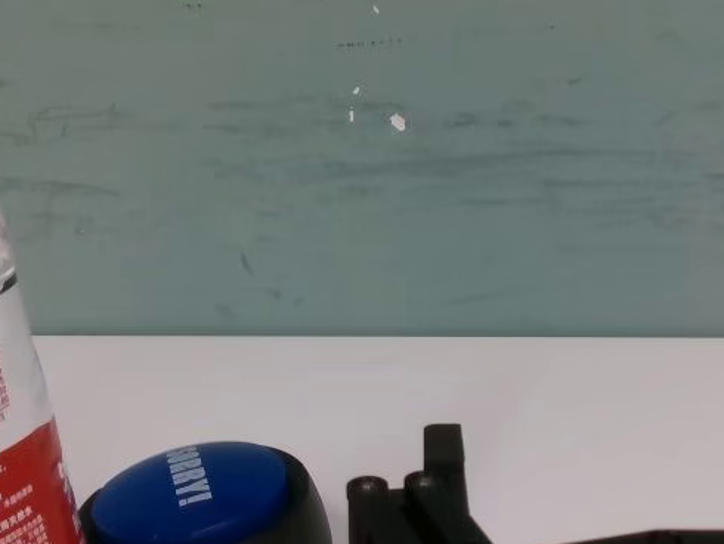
Query: Which one is less deep in the scene, the button near (204, 515) or the surface at (105, 379)?
Result: the button near (204, 515)
Query: Which one is less deep in the scene, the surface at (312, 348) or the surface at (574, 373)?
Result: the surface at (574, 373)
Query: Which one is less deep in the scene, the surface at (18, 9) or the surface at (692, 71)?
Result: the surface at (692, 71)
